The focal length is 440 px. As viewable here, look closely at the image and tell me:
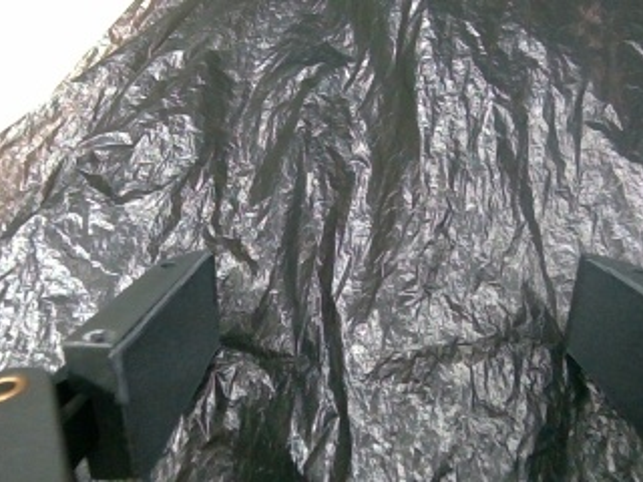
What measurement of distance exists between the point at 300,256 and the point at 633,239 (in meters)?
0.099

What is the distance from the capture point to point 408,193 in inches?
5.38

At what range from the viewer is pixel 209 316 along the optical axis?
0.302ft

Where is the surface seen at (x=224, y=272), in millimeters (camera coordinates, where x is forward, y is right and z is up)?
(117, -25, -8)

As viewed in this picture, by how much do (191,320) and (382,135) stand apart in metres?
0.095

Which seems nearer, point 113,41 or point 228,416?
point 228,416

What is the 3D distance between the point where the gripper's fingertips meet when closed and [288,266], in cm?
3.1

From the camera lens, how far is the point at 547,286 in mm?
118

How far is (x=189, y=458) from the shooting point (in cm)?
9.1

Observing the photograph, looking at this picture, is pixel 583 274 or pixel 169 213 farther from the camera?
pixel 169 213

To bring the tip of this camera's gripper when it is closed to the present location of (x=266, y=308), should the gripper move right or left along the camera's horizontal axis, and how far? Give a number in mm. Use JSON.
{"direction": "left", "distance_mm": 31}

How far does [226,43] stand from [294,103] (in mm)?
43

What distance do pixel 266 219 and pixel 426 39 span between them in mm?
95

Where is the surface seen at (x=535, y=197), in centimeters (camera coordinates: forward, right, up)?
(13.3, 6.7, 1.4)

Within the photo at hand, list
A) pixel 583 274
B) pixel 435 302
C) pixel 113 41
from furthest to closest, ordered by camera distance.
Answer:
pixel 113 41, pixel 435 302, pixel 583 274

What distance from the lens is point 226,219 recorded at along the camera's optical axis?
0.449 feet

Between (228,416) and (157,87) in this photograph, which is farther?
(157,87)

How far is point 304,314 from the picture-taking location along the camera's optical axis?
0.406 feet

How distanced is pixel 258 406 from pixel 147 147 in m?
0.092

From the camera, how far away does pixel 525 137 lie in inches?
5.64

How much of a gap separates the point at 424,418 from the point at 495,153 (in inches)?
3.40

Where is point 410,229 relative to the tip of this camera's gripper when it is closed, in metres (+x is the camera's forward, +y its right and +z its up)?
(0.020, 0.011, 0.010)

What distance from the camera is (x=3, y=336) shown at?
0.120m

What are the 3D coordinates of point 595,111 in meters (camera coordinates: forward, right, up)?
(0.147, 0.097, 0.046)

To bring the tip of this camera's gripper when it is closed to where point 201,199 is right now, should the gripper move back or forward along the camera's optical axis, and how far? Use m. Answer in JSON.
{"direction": "forward", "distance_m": 0.028}

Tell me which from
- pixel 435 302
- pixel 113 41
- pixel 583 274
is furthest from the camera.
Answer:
pixel 113 41

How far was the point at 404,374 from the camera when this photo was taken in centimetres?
11.5
